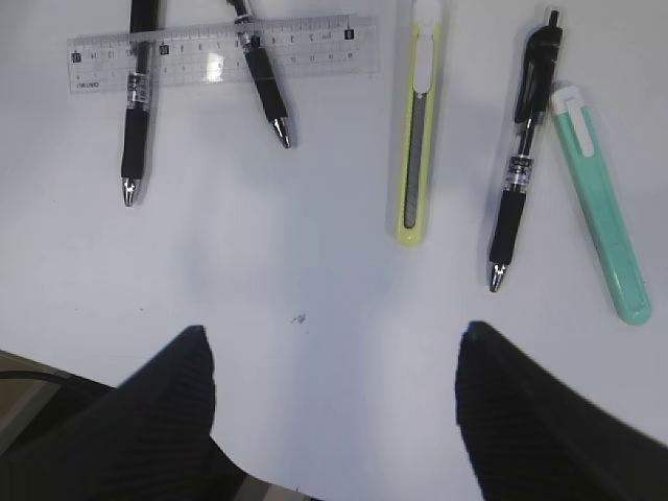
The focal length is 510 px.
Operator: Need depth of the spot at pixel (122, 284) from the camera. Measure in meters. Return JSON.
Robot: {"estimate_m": 0.300}
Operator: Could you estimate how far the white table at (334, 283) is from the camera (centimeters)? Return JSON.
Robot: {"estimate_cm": 28.6}
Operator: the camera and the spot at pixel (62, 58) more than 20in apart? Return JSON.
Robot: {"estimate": false}
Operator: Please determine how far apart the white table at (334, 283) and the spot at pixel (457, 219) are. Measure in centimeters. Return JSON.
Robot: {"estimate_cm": 7.6}
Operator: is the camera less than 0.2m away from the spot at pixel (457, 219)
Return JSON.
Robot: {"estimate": false}
